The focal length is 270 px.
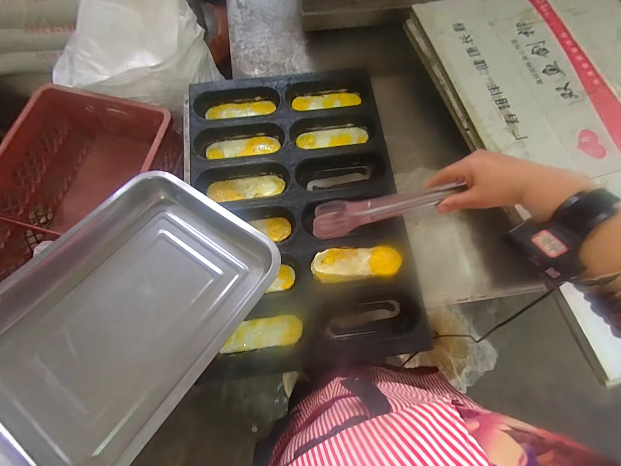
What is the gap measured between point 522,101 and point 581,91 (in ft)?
0.438

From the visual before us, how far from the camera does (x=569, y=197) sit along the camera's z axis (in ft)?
0.934

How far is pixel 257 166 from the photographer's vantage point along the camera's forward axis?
59.0 cm

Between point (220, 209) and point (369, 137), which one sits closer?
point (220, 209)

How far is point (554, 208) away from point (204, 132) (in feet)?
1.944

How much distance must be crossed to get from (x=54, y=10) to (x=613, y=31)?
1890 millimetres

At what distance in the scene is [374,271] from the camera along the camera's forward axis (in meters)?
0.500

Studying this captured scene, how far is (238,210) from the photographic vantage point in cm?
51.9

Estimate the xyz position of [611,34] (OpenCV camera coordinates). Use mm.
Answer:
(701, -463, 631)

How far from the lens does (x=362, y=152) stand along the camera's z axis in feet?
1.851

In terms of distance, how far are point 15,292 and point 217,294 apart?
240mm

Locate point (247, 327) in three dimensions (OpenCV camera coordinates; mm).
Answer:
(-114, 171, 491)

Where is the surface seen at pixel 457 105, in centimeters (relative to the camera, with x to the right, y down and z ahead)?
(30.7, -26.6, 56.5)

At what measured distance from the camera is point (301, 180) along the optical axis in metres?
0.580

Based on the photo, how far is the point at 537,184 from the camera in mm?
297

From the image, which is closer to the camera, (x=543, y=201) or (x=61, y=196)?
(x=543, y=201)

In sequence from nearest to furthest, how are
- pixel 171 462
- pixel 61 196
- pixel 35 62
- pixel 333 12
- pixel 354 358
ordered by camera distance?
pixel 354 358, pixel 333 12, pixel 61 196, pixel 171 462, pixel 35 62

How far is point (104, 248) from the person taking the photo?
38.7 centimetres

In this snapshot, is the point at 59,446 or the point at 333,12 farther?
the point at 333,12

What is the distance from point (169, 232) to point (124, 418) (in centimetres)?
23.0

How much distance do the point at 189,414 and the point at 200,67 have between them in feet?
3.984

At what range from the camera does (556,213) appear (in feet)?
0.959

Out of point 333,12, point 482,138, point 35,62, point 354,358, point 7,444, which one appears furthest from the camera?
point 35,62
